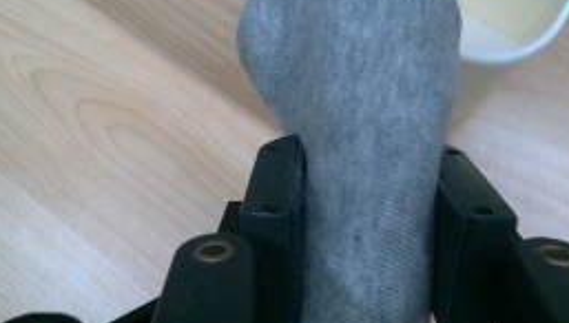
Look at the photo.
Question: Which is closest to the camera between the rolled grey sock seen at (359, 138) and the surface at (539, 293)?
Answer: Should be the surface at (539, 293).

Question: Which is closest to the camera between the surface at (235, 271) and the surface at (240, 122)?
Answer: Should be the surface at (235, 271).

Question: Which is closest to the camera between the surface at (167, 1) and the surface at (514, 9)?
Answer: Should be the surface at (514, 9).

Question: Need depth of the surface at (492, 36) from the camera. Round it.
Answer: Its depth is about 9 in.

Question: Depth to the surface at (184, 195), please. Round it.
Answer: That's 9 in.

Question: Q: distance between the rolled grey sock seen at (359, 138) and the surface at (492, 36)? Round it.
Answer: About 7 in, straight-line.

